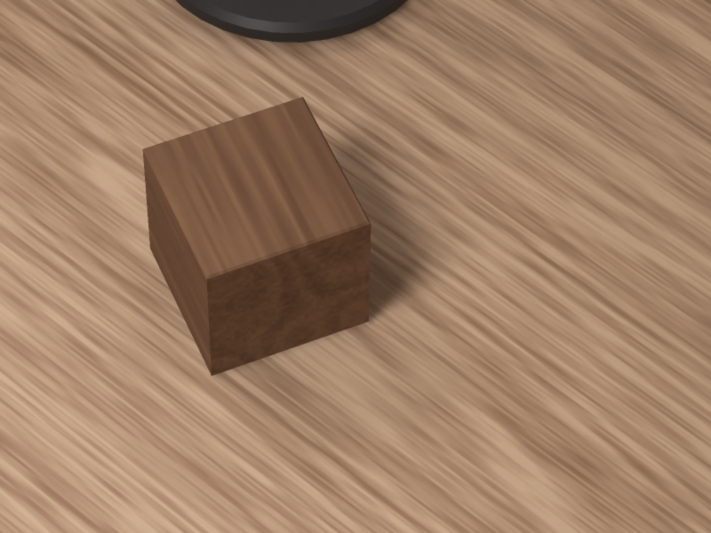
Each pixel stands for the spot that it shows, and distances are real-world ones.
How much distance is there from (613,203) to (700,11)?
7.2cm

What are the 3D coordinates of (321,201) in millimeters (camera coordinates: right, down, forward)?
(-8, -16, 759)

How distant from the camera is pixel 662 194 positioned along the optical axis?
0.816 meters

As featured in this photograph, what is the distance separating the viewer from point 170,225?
767mm

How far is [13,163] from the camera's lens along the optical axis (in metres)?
0.820

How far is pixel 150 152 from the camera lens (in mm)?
767

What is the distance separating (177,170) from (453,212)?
0.085 meters

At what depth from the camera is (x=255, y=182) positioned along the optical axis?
0.762m

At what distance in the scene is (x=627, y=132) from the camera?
2.717 ft

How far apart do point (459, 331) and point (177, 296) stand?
0.073 meters

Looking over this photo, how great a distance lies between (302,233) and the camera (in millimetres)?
753

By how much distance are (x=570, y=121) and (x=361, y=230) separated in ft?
0.321

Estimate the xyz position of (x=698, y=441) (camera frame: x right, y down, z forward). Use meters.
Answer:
(0.086, 0.044, 0.771)

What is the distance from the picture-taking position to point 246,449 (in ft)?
2.519

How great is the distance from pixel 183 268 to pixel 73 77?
0.303 ft

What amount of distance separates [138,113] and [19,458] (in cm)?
11.3

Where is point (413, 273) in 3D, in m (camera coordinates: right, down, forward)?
(0.015, 0.002, 0.800)

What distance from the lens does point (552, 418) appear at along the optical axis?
0.774 meters
